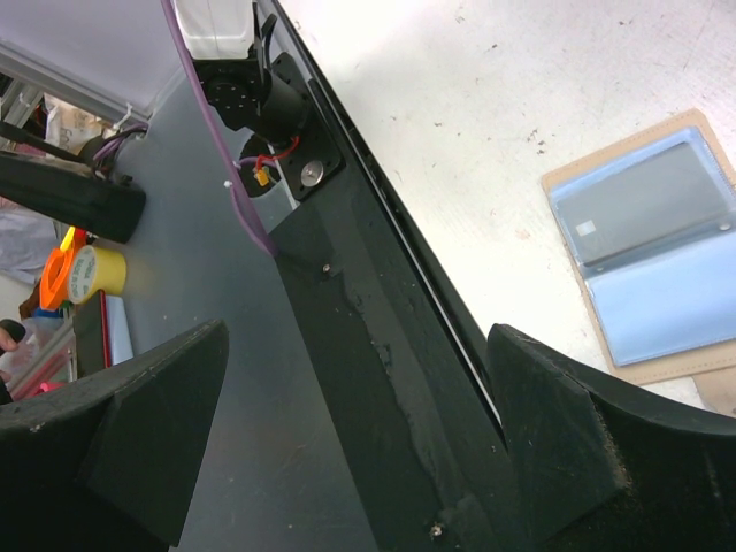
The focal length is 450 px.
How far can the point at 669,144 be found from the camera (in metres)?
0.293

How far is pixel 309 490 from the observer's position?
0.404 meters

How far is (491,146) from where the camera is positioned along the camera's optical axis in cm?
37.2

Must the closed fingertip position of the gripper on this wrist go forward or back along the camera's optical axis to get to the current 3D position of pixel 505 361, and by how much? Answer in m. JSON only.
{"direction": "back", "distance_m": 0.019}

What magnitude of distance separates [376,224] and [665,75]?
245 millimetres

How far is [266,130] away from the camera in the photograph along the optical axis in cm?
47.4

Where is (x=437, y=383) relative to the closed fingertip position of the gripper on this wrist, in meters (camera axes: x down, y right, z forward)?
(0.067, 0.060, 0.208)

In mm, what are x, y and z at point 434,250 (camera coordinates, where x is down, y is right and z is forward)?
(-20, 58, 382)

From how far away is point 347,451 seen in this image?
39.0 cm

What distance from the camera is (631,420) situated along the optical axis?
7.1cm

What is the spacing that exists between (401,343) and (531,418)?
27.2 cm

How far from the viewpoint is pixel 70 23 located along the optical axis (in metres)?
0.599

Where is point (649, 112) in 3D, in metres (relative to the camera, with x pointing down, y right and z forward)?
(-0.112, 0.196, 0.309)

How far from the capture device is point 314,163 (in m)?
0.475

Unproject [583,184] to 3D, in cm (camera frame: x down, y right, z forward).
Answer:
(-6.3, 15.4, 31.8)

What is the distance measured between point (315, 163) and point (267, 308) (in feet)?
0.529

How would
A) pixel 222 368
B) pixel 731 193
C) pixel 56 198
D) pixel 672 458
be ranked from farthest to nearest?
pixel 56 198 > pixel 731 193 > pixel 222 368 > pixel 672 458

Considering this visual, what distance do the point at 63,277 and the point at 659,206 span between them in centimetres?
77.4

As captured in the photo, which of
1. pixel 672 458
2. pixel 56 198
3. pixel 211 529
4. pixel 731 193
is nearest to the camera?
pixel 672 458

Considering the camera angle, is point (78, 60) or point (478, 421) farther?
point (78, 60)

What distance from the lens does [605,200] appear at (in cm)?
30.6

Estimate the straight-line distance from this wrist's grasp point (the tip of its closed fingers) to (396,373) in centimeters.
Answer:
24.0

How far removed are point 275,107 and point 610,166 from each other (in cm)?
31.2

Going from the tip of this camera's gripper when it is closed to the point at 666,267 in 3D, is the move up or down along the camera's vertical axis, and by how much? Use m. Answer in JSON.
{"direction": "up", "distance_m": 0.023}

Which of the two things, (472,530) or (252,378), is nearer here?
(472,530)

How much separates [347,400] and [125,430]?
1.076 ft
